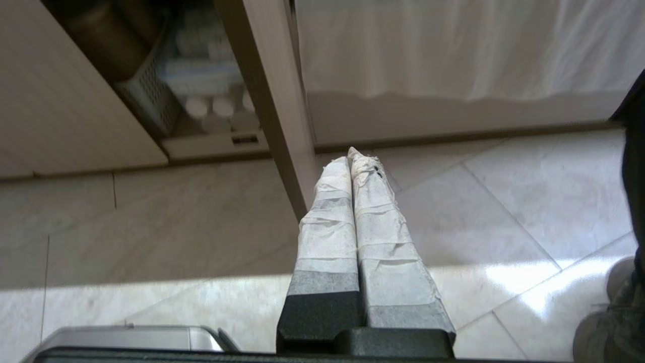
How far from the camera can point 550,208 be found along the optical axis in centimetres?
80.1

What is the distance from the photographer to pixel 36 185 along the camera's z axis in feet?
3.369

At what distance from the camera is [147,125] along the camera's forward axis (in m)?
0.909

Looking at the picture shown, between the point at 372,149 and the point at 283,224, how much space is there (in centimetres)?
33.6

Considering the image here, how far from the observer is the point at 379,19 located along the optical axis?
0.613m

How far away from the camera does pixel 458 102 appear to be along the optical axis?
30.98 inches

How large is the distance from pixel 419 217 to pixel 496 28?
17.47 inches

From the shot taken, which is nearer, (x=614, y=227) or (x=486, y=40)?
(x=486, y=40)

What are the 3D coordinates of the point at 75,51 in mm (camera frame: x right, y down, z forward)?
(-492, -260, 639)

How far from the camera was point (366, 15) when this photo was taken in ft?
1.995

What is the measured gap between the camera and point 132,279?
808 mm

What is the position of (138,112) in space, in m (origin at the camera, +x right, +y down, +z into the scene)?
(-0.496, -0.188, 0.869)

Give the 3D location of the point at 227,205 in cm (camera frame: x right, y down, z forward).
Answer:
(-26.5, 6.6, 90.2)

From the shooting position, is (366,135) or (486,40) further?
(366,135)

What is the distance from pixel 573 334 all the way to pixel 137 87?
3.704ft

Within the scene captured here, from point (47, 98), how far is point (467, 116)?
3.314 ft

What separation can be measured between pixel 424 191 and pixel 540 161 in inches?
13.22

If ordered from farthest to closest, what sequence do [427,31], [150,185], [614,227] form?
[150,185], [614,227], [427,31]

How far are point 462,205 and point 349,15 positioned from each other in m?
0.530

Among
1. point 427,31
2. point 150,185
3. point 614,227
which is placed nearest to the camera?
point 427,31

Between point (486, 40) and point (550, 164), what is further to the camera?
point (550, 164)

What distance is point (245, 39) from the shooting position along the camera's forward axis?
7.90 inches

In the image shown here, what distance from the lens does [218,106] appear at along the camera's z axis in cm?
85.2
